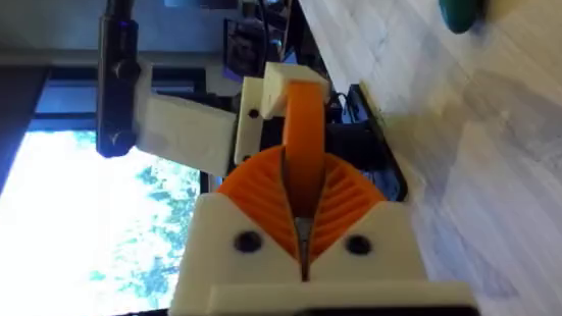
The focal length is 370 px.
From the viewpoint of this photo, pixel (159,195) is 11 feet away.
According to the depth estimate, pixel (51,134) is 11 feet from the camera.
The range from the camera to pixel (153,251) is 10 feet.
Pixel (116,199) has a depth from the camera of 10 feet.
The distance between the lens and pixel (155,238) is 10 feet.
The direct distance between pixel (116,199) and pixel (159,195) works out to 1 foot.
